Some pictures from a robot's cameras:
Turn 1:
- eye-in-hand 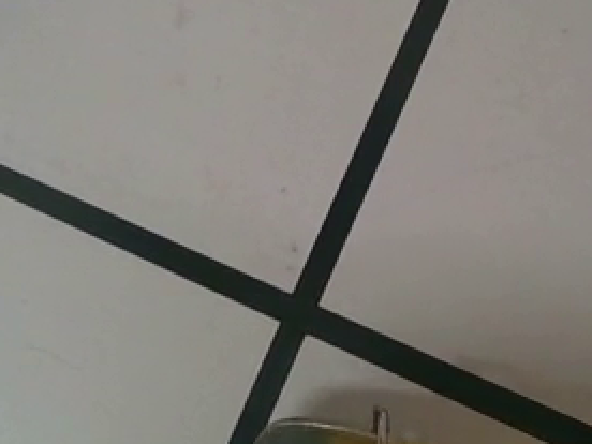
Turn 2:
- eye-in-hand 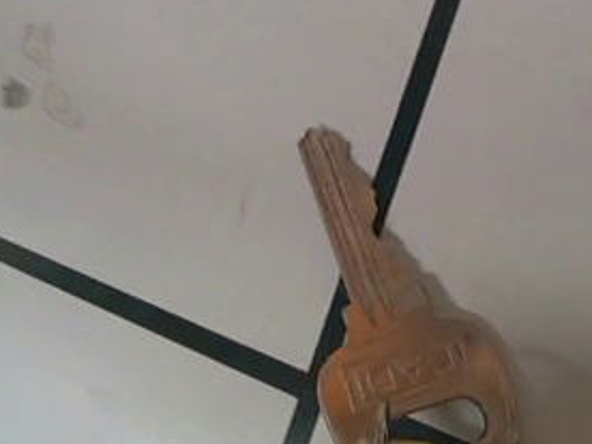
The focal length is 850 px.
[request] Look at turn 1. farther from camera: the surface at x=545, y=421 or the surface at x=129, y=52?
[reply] In terms of distance to the camera, between the surface at x=545, y=421 and the surface at x=129, y=52 the larger belongs to the surface at x=129, y=52.
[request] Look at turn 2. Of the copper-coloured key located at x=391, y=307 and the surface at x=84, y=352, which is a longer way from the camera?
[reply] For the copper-coloured key located at x=391, y=307 versus the surface at x=84, y=352, the deeper object is the surface at x=84, y=352.
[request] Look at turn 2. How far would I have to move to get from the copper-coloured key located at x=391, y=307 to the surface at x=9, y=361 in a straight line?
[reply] Measured point to point, the copper-coloured key located at x=391, y=307 and the surface at x=9, y=361 are 7.1 centimeters apart.
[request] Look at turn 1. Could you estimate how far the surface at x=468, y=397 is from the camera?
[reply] Along the camera's viewing axis, the surface at x=468, y=397 is 10.4 centimeters out.
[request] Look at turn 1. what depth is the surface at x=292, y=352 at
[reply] Relative to the camera, the surface at x=292, y=352 sits at a depth of 11.2 centimeters.
